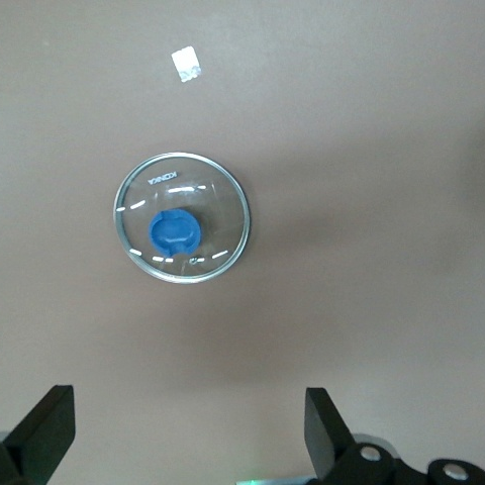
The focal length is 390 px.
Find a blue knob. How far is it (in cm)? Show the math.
Location: (174, 229)
Edges: (149, 232), (200, 232)
Apparent size = 200 - 149 = 51 px
True size ≈ 6.0 cm
Distance from the camera = focal length * true size / apparent size = 390 * 6.0 / 51 = 45.9 cm
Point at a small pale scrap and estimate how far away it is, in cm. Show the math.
Location: (187, 65)
Edges: (181, 50), (192, 78)
Apparent size = sqrt((192 - 181)^2 + (78 - 50)^2) = 30 px
True size ≈ 3.1 cm
Distance from the camera = focal length * true size / apparent size = 390 * 3.1 / 30 = 40.3 cm
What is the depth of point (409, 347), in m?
0.528
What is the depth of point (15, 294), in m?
0.563
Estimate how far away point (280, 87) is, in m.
0.428
